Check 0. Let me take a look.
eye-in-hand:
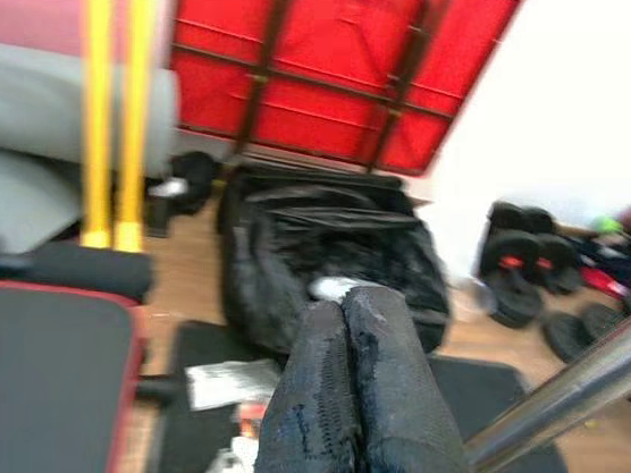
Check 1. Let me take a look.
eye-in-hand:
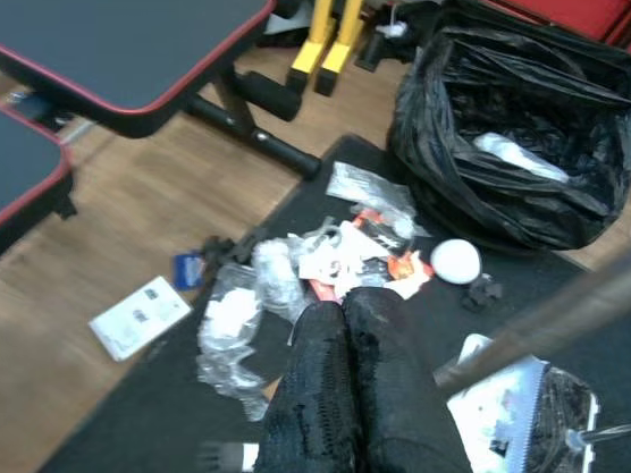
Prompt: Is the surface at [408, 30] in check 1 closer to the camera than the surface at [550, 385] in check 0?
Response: nope

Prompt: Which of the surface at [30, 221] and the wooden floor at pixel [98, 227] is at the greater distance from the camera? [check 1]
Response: the wooden floor at pixel [98, 227]

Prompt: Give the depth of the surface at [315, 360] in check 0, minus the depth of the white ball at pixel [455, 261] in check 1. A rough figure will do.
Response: -86 centimeters

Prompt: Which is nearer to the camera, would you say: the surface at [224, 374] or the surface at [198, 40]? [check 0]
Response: the surface at [224, 374]

